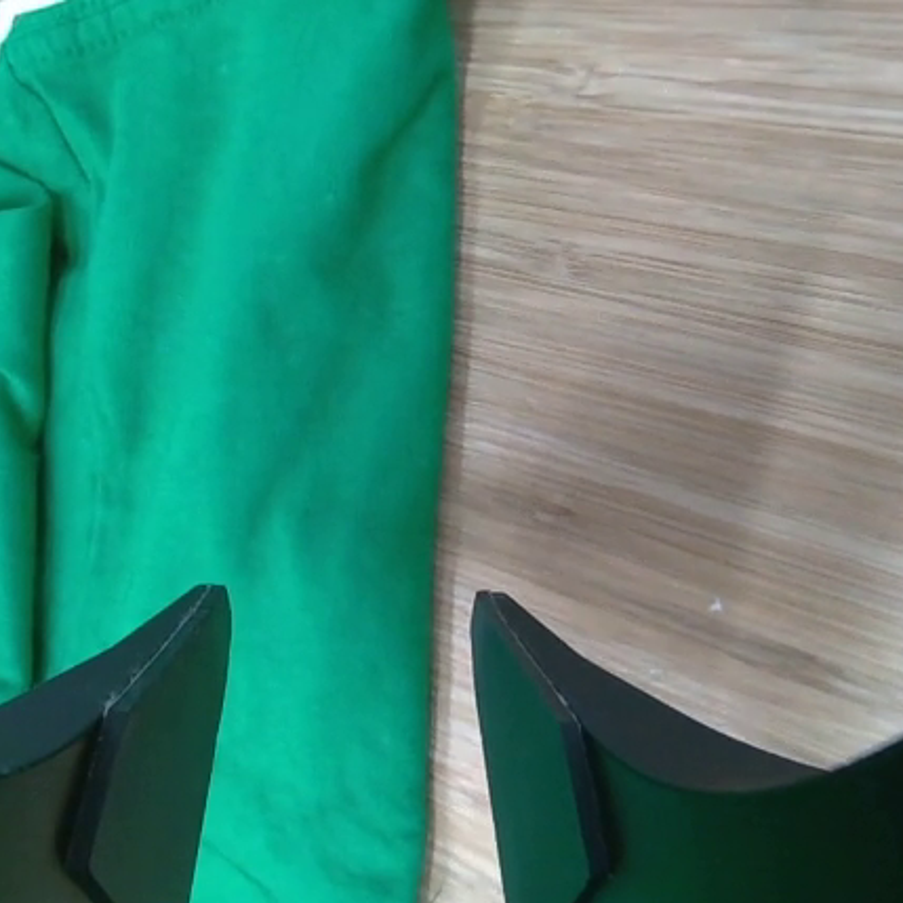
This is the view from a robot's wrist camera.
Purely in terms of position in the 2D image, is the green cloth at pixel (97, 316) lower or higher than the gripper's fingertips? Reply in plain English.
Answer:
In the 2D image, the green cloth at pixel (97, 316) appears higher than the gripper's fingertips.
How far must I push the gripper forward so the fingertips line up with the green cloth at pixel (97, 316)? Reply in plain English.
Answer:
The approach depth from the fingertips to the green cloth at pixel (97, 316) is about 2.5 in.
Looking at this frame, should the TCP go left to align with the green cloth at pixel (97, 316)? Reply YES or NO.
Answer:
YES
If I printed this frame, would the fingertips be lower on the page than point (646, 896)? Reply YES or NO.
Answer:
NO.
